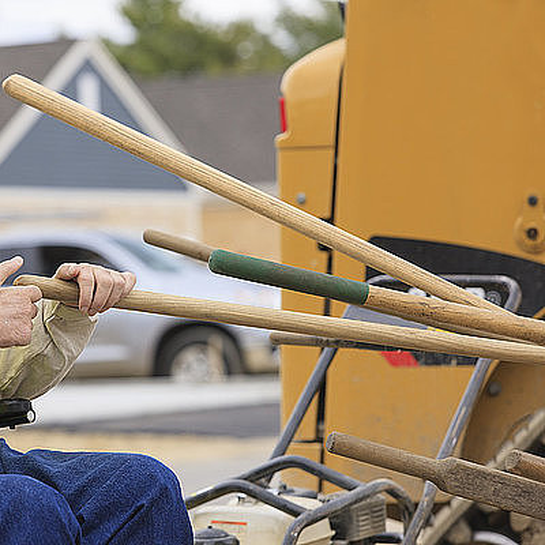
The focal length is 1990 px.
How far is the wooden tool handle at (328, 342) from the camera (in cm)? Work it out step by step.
Edges: (269, 337), (402, 351)
Actual size ≈ 37.6 cm
Apparent size = sqrt((402 - 269)^2 + (351 - 337)^2) = 134 px
Distance from the camera = focal length * actual size / apparent size = 1990 * 37.6 / 134 = 558.4 cm
